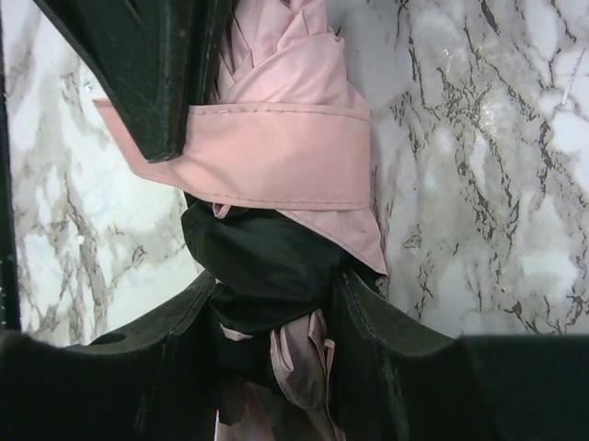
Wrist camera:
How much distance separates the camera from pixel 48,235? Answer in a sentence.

In this image, the depth of pixel 48,235 is roughly 24.2 cm.

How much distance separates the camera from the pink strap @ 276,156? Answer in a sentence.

In this image, the depth of the pink strap @ 276,156 is roughly 10.2 cm.

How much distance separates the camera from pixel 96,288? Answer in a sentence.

In this image, the depth of pixel 96,288 is roughly 22.4 cm.

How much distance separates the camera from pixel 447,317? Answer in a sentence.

In this image, the depth of pixel 447,317 is roughly 13.9 cm.

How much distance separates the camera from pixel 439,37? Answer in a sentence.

In this image, the depth of pixel 439,37 is roughly 13.4 cm.

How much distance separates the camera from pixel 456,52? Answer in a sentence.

In this image, the depth of pixel 456,52 is roughly 13.2 cm.

